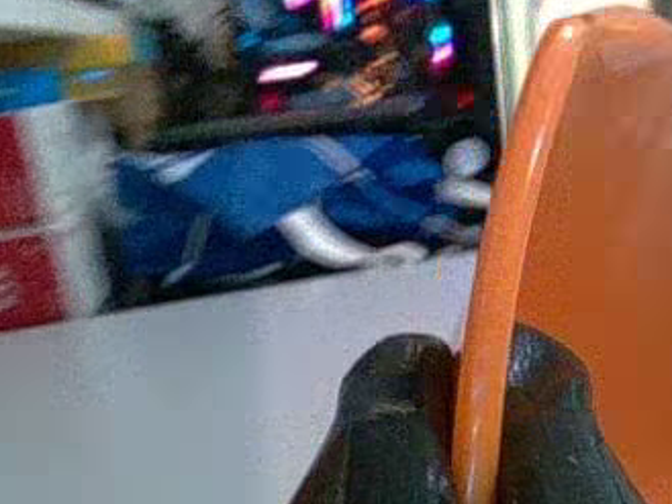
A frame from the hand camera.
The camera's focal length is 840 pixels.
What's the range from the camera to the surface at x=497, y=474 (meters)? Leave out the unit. 0.071
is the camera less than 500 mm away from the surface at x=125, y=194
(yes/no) No.
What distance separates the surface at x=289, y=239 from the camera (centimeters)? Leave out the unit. 87.3
